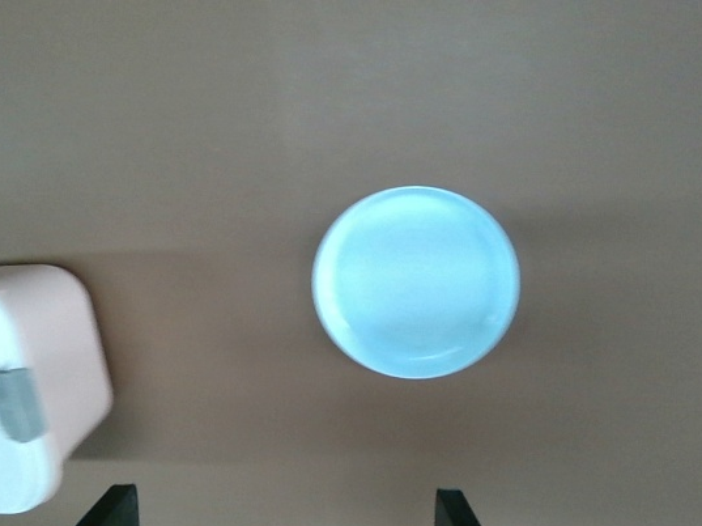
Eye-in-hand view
In this photo, the way the white box located at x=5, y=380 must go, left or right, to reach the light blue plate located at x=416, y=268 is right.
Sliding the light blue plate located at x=416, y=268 over to the white box located at x=5, y=380 would move it in the image in this vertical direction: down.
